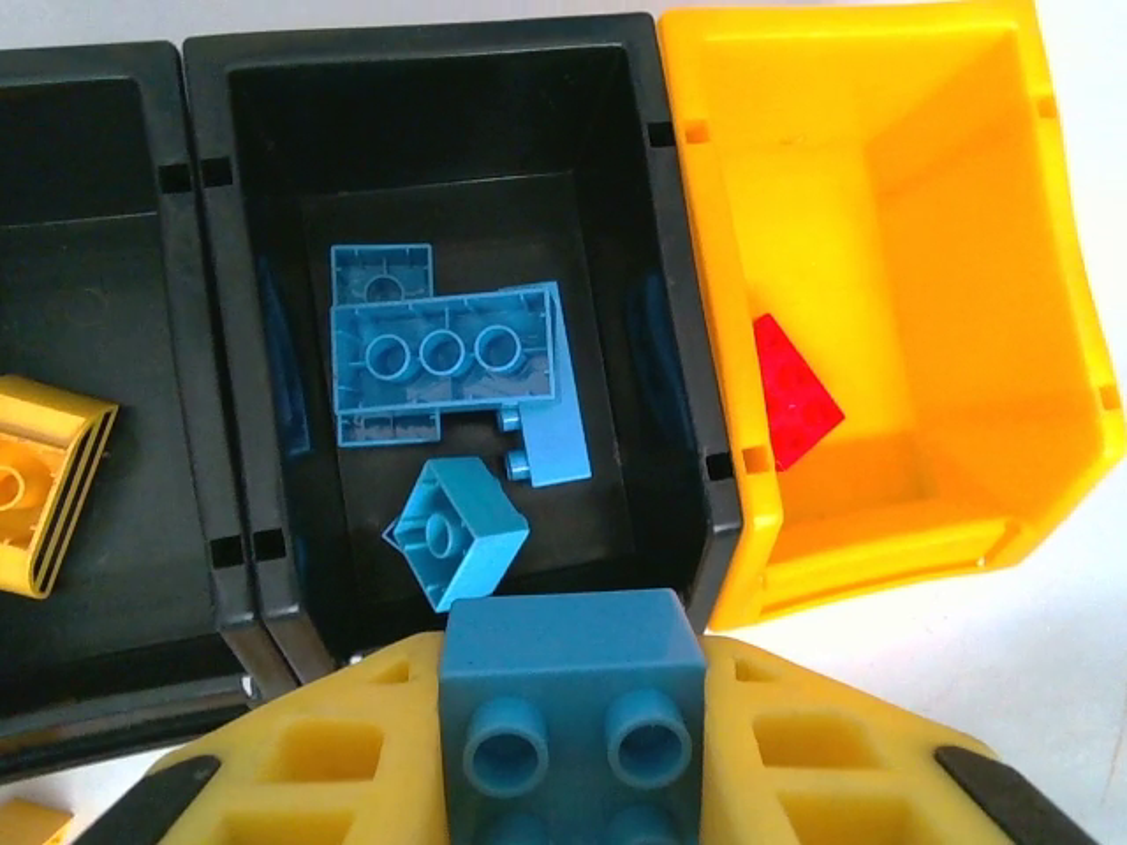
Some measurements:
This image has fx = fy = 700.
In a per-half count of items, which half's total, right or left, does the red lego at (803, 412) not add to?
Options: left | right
left
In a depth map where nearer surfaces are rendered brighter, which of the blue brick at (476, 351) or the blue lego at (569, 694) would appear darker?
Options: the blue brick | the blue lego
the blue brick
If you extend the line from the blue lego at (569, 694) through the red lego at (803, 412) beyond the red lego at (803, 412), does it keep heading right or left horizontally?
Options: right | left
right
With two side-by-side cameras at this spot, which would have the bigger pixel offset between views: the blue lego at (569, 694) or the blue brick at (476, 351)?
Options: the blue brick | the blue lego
the blue lego
